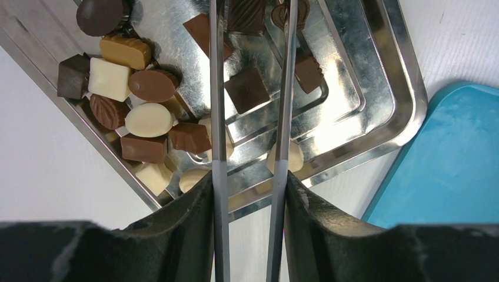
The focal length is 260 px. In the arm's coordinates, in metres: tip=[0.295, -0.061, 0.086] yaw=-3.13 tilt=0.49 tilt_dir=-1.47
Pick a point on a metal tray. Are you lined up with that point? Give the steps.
Metal tray: at (359, 117)
Where the gripper would land: (255, 129)
Error right in the image ≈ 0.087 m
Error up in the image ≈ 0.011 m
Image right, in the arm's axes = (cos(yaw), sin(yaw)) = (cos(-3.13), sin(-3.13)) = (-1.000, -0.012)
Image up, in the arm's axes = (-sin(yaw), cos(yaw)) = (0.012, -1.000)
Move = error right * image right + error up * image up = 0.087 * (-1.000, -0.012) + 0.011 * (0.012, -1.000) = (-0.087, -0.012) m
New position = tip + move = (0.295, -0.061) + (-0.087, -0.012) = (0.208, -0.073) m
Length of the move = sqrt((-0.087)^2 + (-0.012)^2) = 0.088 m
Lined up (within 0.02 m)? 0.088 >= 0.02, so no
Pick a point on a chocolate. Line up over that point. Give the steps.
Chocolate: at (245, 87)
Where the gripper would land: (255, 129)
Error right in the image ≈ -0.007 m
Error up in the image ≈ 0.039 m
Image right, in the arm's axes = (cos(yaw), sin(yaw)) = (cos(-3.13), sin(-3.13)) = (-1.000, -0.012)
Image up, in the arm's axes = (-sin(yaw), cos(yaw)) = (0.012, -1.000)
Move = error right * image right + error up * image up = -0.007 * (-1.000, -0.012) + 0.039 * (0.012, -1.000) = (0.007, -0.039) m
New position = tip + move = (0.295, -0.061) + (0.007, -0.039) = (0.302, -0.100) m
Length of the move = sqrt(0.007^2 + (-0.039)^2) = 0.040 m
Lined up before the move (within 0.02 m)? 0.040 >= 0.02, so no
